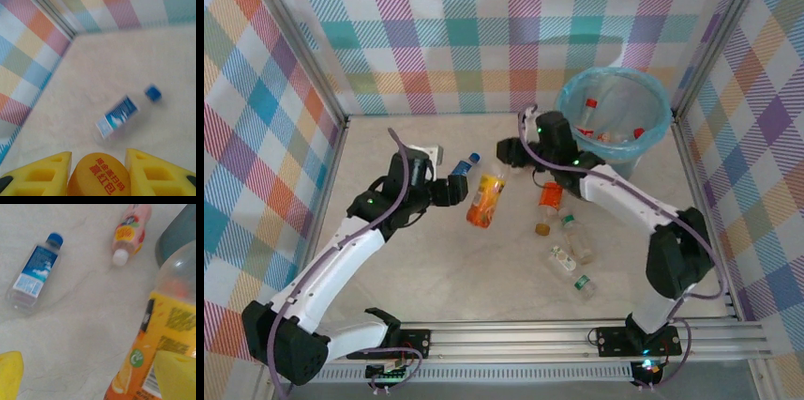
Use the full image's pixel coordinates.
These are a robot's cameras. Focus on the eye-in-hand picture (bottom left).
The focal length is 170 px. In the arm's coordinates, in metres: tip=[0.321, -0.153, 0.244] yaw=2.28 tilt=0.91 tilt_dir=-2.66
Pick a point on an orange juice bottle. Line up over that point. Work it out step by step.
Orange juice bottle: at (169, 337)
Where the gripper would land: (49, 368)
Error right in the picture ≈ 0.072 m
Error up in the picture ≈ 0.019 m
Picture right, in the arm's axes = (cos(yaw), sin(yaw)) = (cos(2.28), sin(2.28)) = (-0.651, 0.759)
Picture up, in the arm's axes = (-sin(yaw), cos(yaw)) = (-0.759, -0.651)
Move = error right * picture right + error up * picture up = 0.072 * (-0.651, 0.759) + 0.019 * (-0.759, -0.651) = (-0.061, 0.042) m
New position = tip + move = (0.321, -0.153) + (-0.061, 0.042) = (0.260, -0.111) m
Distance to move = sqrt((-0.061)^2 + 0.042^2) = 0.074 m
Already lined up (within 0.02 m)? 0.074 >= 0.02, so no
